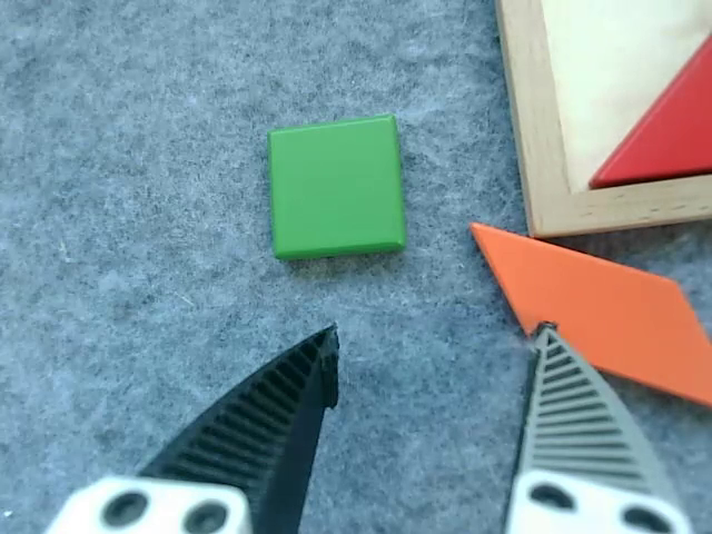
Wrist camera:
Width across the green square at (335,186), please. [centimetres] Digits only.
3.4
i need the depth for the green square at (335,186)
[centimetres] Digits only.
12.9
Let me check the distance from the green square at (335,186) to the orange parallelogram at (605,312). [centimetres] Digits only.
7.1
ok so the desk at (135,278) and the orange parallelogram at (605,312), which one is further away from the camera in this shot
desk
